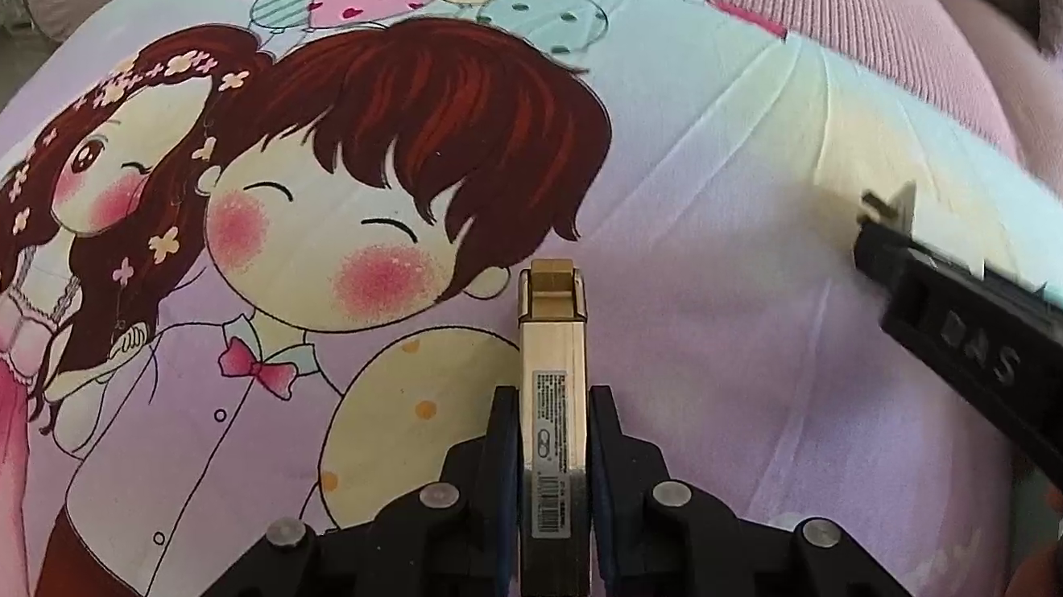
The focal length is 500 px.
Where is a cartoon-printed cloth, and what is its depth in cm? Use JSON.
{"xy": [228, 257], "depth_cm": 13.3}
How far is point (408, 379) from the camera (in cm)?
12.4
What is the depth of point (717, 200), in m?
0.159
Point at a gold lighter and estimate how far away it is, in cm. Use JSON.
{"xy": [555, 569], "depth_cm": 9.0}
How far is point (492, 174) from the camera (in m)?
0.154
